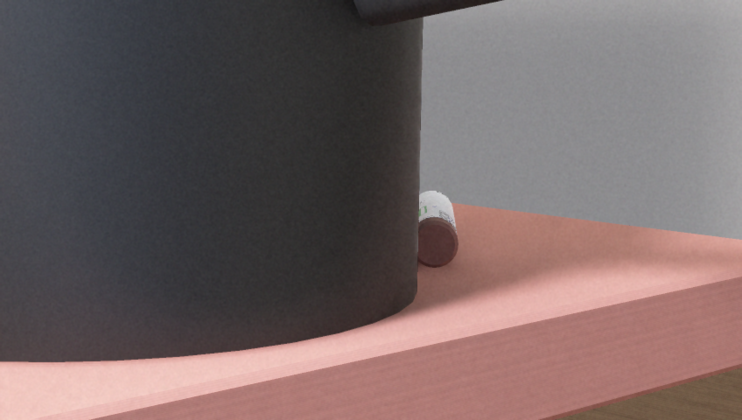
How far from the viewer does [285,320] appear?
0.417 metres

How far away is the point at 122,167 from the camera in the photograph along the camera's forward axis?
396 millimetres

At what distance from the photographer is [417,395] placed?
16.77 inches

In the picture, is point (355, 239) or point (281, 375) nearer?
point (281, 375)

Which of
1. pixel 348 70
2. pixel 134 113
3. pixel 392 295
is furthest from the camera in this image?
pixel 392 295

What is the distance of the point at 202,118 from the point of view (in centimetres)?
39.9

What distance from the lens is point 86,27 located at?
1.278 feet

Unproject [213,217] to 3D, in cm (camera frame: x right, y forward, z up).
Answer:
(-3.6, 40.4, -0.2)

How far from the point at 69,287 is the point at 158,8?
65 mm

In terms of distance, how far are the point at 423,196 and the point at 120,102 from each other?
0.649 feet

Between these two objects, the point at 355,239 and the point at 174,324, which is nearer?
the point at 174,324

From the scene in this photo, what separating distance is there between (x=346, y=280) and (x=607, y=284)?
0.094 meters

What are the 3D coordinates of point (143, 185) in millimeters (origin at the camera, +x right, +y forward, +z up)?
(-50, 397, 5)

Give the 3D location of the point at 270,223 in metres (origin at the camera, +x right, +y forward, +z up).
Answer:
(-0.023, 0.412, -0.003)

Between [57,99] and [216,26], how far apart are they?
38 mm

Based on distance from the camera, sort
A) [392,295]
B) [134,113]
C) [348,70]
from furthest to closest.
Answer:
[392,295], [348,70], [134,113]

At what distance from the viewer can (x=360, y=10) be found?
422 millimetres

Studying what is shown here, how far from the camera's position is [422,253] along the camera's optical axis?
51.9cm

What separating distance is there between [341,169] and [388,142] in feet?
0.070

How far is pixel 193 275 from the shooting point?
1.326 feet

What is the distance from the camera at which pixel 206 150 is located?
401 mm

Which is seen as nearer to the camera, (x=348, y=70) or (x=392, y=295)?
(x=348, y=70)

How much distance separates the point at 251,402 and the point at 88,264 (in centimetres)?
4.8
